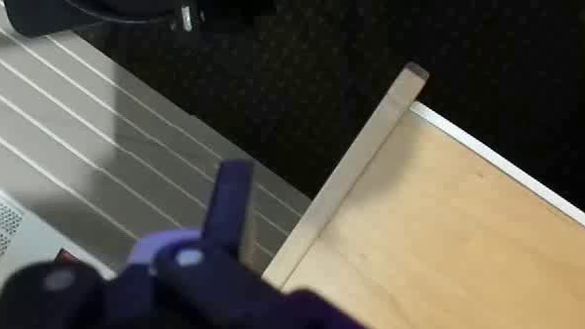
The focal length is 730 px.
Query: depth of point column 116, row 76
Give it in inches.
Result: approximately 44.3 in
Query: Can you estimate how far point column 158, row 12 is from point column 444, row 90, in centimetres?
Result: approximately 77.0 cm
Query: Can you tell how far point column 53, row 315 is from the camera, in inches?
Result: approximately 4.0 in
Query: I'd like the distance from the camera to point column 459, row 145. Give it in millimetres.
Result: approximately 530 mm
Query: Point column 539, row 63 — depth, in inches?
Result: approximately 45.4 in
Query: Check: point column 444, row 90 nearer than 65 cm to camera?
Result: no
